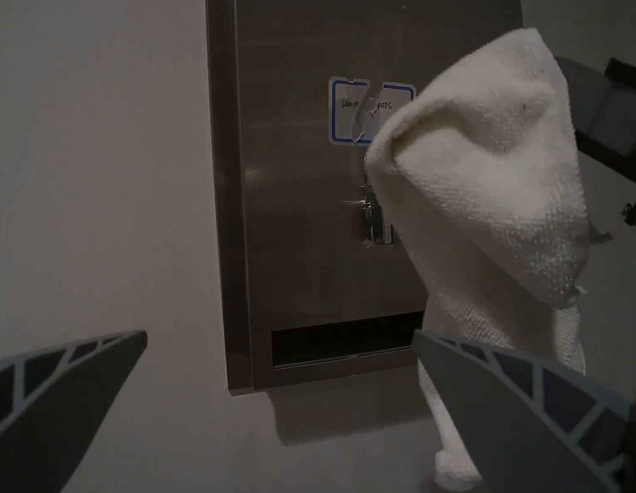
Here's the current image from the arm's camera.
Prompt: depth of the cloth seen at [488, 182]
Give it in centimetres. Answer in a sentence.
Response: The camera sees the cloth seen at [488, 182] at a depth of 15.7 cm.

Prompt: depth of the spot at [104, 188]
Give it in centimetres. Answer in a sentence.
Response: The camera sees the spot at [104, 188] at a depth of 33.6 cm.

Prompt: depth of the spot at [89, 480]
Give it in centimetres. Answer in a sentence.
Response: The camera sees the spot at [89, 480] at a depth of 36.0 cm.

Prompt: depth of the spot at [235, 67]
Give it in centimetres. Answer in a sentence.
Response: The camera sees the spot at [235, 67] at a depth of 31.7 cm.

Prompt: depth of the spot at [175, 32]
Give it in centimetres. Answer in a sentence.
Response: The camera sees the spot at [175, 32] at a depth of 33.6 cm.

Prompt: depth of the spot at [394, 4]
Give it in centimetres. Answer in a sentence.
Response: The camera sees the spot at [394, 4] at a depth of 34.8 cm.

